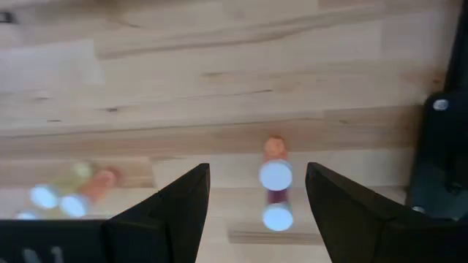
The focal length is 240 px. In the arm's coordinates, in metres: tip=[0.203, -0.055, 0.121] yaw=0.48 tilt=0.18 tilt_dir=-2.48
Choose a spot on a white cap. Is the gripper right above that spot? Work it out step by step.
White cap: pixel (275, 172)
Spot straight below the gripper: (270, 101)
Gap right in the image ≈ 0.009 m
Gap up in the image ≈ -0.046 m
Image right, in the arm's axes = (cos(yaw), sin(yaw)) = (cos(0.48), sin(0.48)) = (0.887, 0.462)
Image up, in the arm's axes = (-sin(yaw), cos(yaw)) = (-0.462, 0.887)
Move = gap right × image right + gap up × image up = 0.009 × (0.887, 0.462) + (-0.046) × (-0.462, 0.887) = (0.029, -0.037) m
Goal = tip + move = (0.203, -0.055) + (0.029, -0.037) = (0.232, -0.092) m
Distance to move = √(0.029² + (-0.037)²) = 0.047 m
Lined up (within 0.02 m)? 0.047 ≥ 0.02, so no
